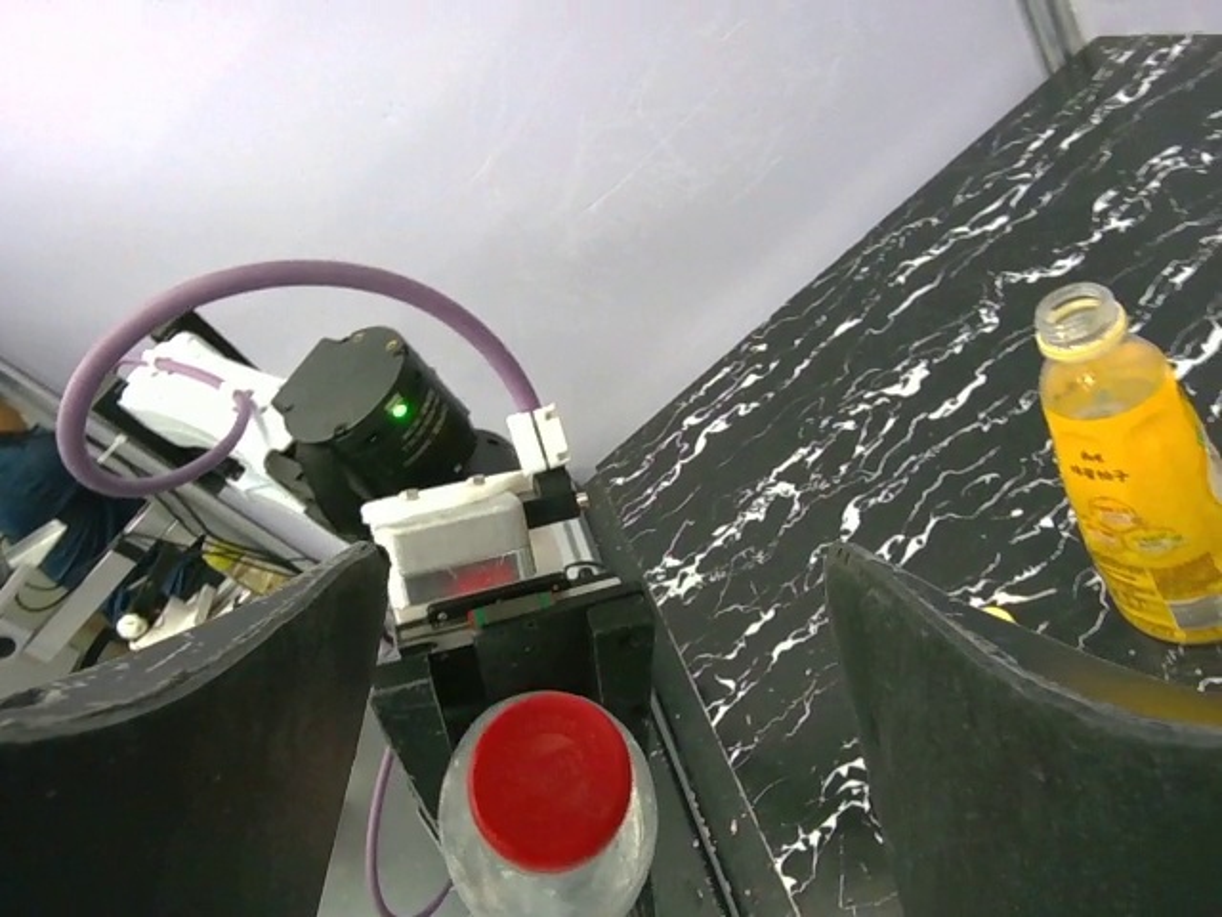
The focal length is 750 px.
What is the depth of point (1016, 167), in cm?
72.3
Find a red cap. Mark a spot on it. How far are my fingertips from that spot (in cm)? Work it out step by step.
Where the fingertips would meet: pixel (609, 564), depth ~ 14.9 cm
Red cap: pixel (548, 784), depth ~ 14.2 cm
Forward = object depth - fingertip depth = 14.2 - 14.9 = -0.7 cm
Right of the fingertips ~ -1.1 cm
Down from the fingertips ~ 4.1 cm
Total distance = sqrt(forward**2 + right**2 + down**2) = sqrt((-0.7)**2 + (-1.1)**2 + 4.1**2) = 4.3 cm
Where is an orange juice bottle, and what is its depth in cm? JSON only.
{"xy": [1138, 463], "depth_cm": 30.6}
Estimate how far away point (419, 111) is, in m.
0.71
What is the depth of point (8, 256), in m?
0.69
